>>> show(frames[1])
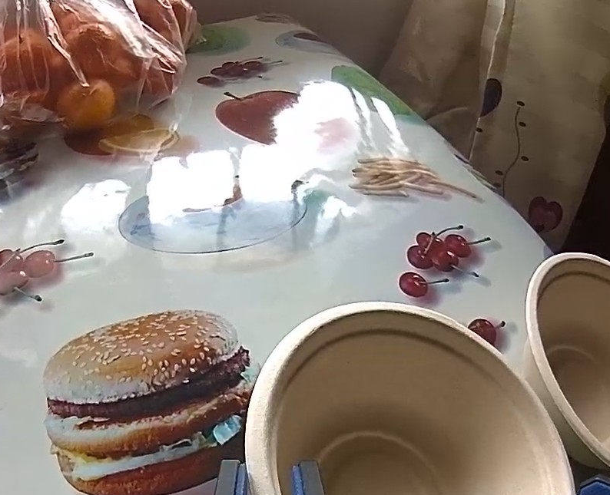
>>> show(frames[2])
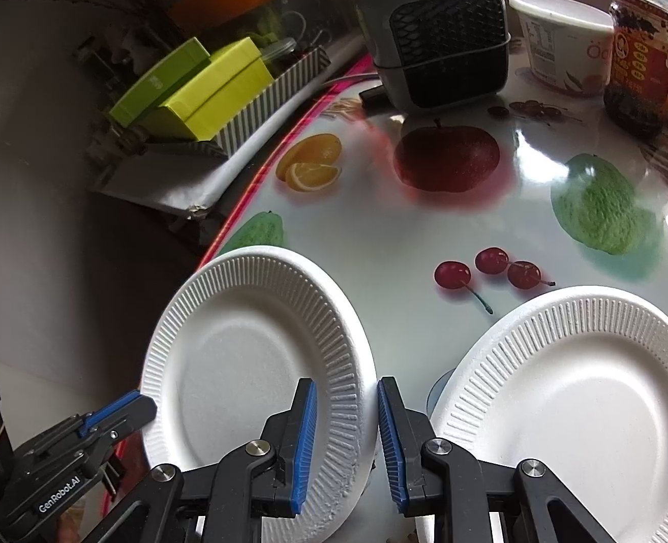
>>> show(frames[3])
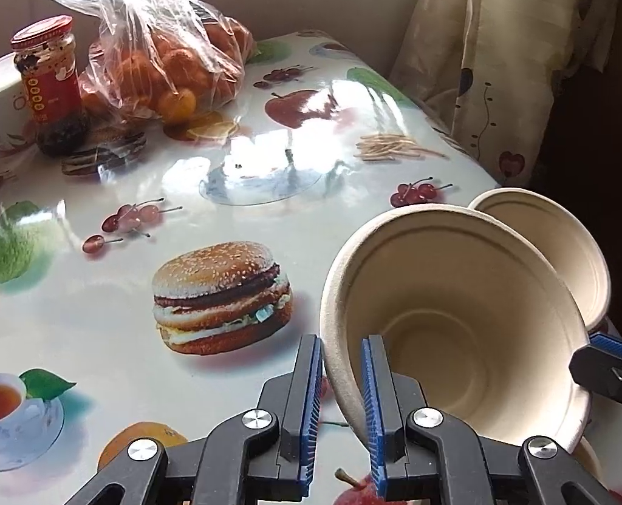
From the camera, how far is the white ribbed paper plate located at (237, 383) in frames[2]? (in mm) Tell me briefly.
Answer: Approximately 163 mm.
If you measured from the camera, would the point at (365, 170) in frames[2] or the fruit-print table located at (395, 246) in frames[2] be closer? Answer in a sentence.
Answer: The closer one is the fruit-print table located at (395, 246) in frames[2].
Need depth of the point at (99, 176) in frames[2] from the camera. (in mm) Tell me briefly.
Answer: Roughly 693 mm from the viewpoint.
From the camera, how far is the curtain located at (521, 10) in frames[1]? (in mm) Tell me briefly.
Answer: Depth: 410 mm.
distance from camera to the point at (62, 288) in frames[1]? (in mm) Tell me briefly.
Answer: 207 mm from the camera.
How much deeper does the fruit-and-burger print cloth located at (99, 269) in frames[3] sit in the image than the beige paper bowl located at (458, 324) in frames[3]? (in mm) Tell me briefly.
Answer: Close to 63 mm.
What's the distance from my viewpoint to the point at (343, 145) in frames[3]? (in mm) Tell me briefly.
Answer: About 362 mm from the camera.
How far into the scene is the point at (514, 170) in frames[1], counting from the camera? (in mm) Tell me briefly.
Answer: Maybe 487 mm.
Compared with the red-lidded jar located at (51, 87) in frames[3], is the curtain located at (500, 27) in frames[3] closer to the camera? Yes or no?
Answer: no
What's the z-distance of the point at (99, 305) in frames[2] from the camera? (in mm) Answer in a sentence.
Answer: I'd estimate 804 mm.
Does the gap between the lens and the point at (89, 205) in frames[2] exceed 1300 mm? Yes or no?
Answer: no
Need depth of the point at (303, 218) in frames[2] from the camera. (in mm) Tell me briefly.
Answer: 237 mm.
